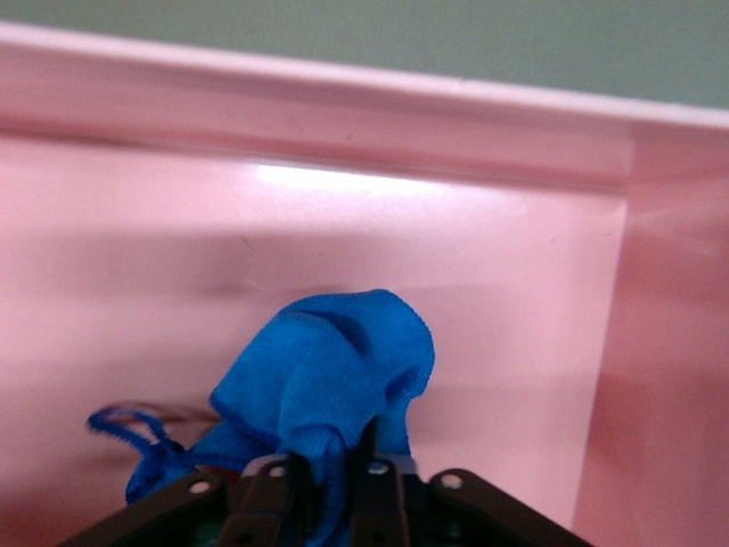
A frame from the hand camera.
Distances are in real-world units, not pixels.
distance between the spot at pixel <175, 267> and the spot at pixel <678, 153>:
20.5cm
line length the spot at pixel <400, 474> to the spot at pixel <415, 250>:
11.9cm
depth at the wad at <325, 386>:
14.3cm
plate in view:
No
